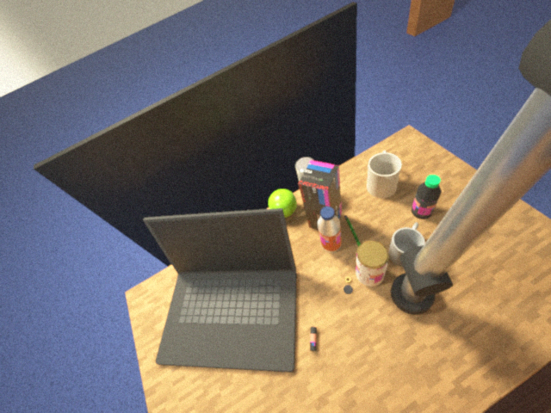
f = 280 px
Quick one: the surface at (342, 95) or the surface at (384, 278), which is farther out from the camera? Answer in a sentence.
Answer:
The surface at (342, 95) sits farther back.
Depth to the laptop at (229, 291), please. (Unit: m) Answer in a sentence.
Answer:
It's 0.747m away.
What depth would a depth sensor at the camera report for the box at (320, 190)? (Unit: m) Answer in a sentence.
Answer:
The camera is 0.633m from the box at (320, 190).
